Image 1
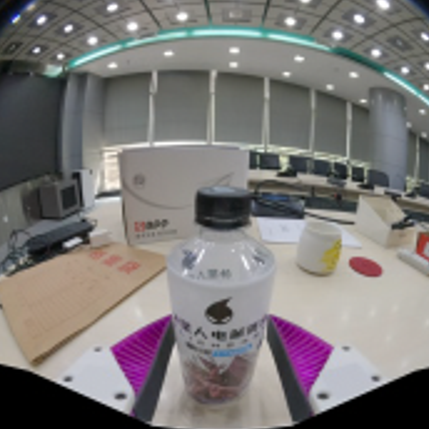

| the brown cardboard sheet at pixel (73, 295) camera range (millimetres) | 287 |
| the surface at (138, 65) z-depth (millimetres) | 3758 |
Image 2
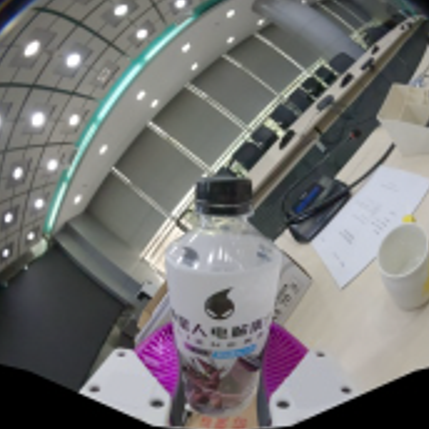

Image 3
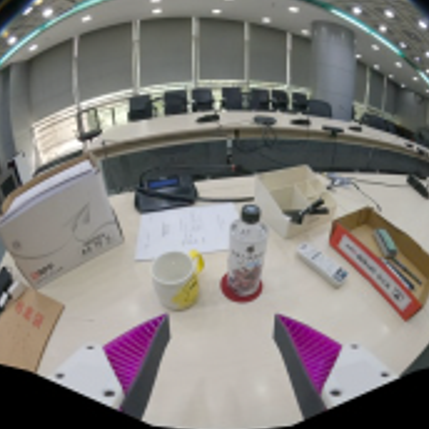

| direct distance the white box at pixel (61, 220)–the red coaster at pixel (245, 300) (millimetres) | 452 |
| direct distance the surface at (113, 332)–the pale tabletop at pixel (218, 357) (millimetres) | 211 |
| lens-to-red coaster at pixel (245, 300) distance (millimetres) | 412 |
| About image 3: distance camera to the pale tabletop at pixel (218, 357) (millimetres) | 316 |
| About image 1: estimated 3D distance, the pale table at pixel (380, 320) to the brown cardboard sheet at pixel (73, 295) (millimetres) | 501 |
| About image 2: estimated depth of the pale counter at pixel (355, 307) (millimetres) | 271 |
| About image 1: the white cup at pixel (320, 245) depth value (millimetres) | 360 |
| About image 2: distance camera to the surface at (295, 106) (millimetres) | 4588 |
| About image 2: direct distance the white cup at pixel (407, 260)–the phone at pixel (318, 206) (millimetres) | 332 |
